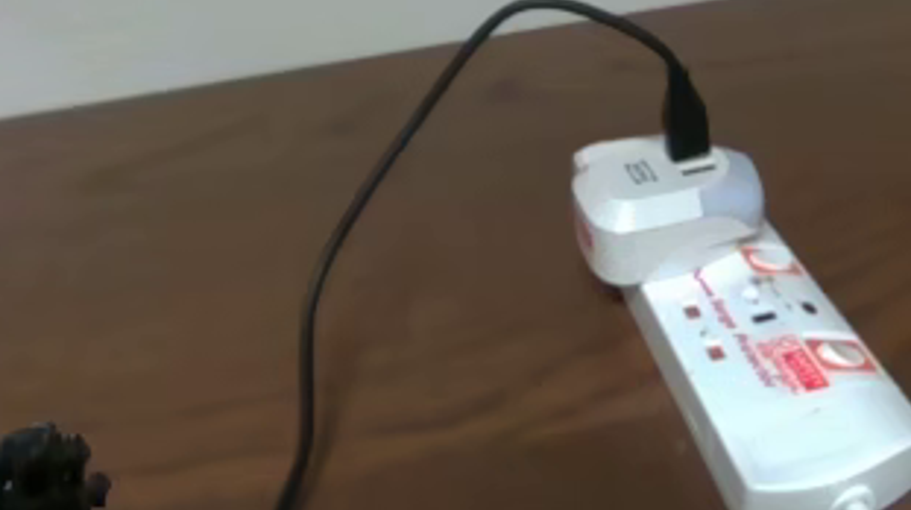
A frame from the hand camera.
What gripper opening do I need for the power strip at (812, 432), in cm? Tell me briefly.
The span of the power strip at (812, 432) from edge to edge is 6.2 cm.
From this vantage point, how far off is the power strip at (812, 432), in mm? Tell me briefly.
The estimated depth of the power strip at (812, 432) from the camera is 281 mm.
